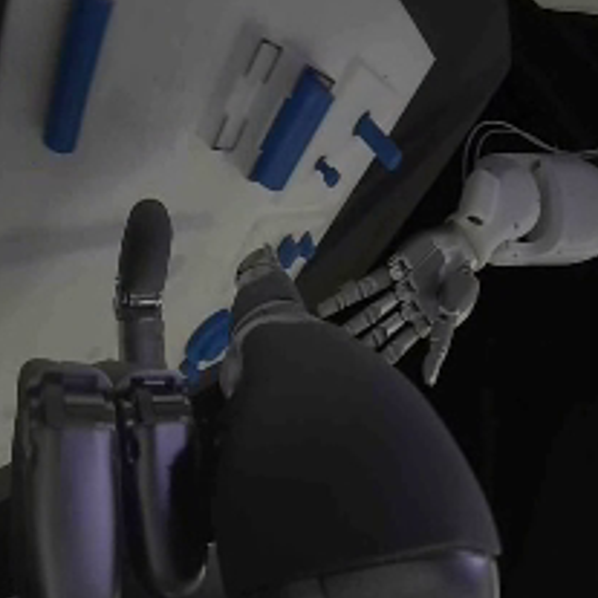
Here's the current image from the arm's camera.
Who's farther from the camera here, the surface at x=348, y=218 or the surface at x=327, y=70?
surface at x=348, y=218

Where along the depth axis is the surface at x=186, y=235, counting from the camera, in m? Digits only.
0.247

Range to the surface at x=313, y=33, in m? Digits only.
0.217

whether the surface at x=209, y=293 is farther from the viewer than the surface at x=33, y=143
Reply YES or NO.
YES

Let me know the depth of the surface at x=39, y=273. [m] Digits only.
0.154

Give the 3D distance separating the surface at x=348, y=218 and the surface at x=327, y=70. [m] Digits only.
0.256

